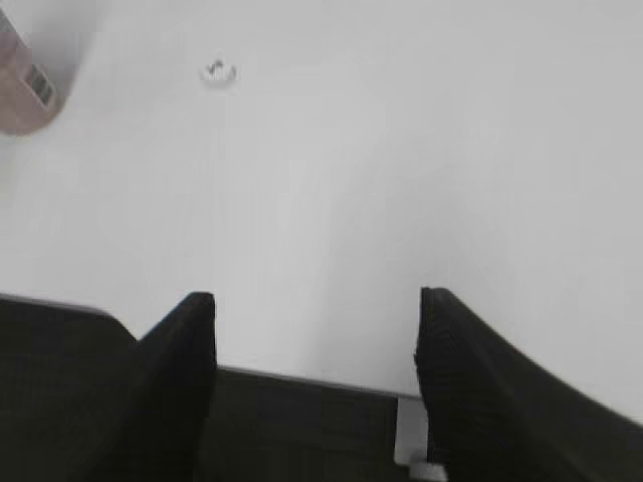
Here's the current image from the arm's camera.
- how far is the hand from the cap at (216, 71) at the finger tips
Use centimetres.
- 33.2 cm
